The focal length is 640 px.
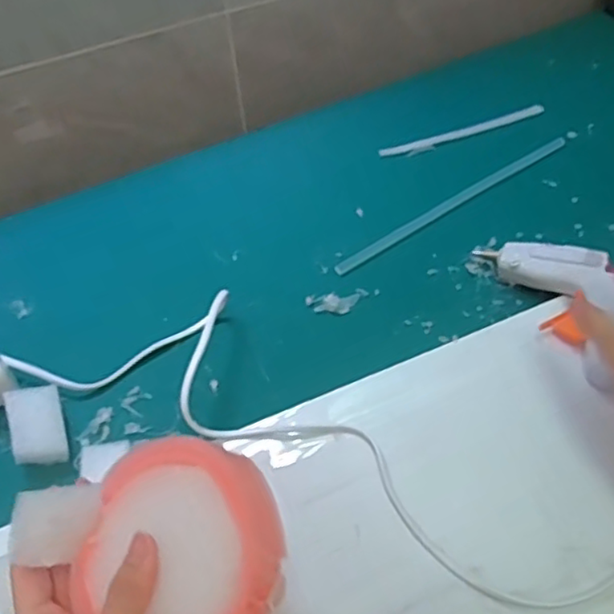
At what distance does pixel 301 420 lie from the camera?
42.9cm

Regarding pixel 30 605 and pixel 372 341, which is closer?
pixel 30 605

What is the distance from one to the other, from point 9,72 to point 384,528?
546mm

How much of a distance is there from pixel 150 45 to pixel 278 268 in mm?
302

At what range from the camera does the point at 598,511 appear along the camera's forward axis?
375 mm

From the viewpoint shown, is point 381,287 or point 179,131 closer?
point 381,287

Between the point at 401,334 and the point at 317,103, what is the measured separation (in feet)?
1.418

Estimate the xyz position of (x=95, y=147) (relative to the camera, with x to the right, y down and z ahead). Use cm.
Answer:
(-22.0, -16.2, 73.5)

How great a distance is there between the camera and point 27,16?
63.0cm

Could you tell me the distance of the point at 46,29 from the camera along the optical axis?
2.112 feet

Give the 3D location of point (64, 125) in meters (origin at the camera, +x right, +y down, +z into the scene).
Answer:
(-0.241, -0.176, 0.708)

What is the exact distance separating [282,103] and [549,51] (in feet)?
0.998

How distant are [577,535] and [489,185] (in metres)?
0.336

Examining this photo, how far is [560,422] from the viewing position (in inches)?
16.46

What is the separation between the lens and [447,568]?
1.162 feet

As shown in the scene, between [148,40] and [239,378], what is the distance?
1.291ft

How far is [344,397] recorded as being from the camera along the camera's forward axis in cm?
43.6

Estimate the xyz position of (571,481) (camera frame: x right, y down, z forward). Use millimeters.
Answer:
(174, 114, 392)

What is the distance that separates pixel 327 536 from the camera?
1.234 feet

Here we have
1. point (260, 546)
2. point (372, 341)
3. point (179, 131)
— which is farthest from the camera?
point (179, 131)

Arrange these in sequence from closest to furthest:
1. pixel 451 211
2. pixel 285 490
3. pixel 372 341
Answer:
pixel 285 490 < pixel 372 341 < pixel 451 211

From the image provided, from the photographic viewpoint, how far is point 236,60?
0.741m

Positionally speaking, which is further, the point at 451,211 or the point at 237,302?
the point at 451,211
